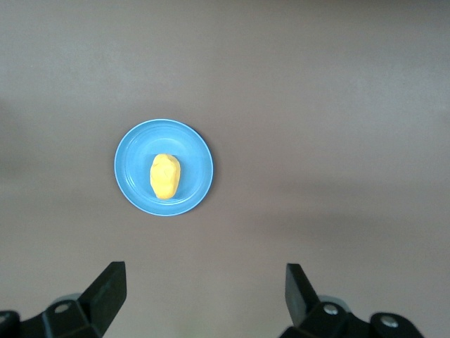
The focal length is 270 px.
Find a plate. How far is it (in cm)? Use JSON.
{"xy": [152, 137], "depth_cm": 55.2}
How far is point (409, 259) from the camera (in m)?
0.596
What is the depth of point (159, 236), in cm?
59.6
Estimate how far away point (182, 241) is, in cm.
59.7
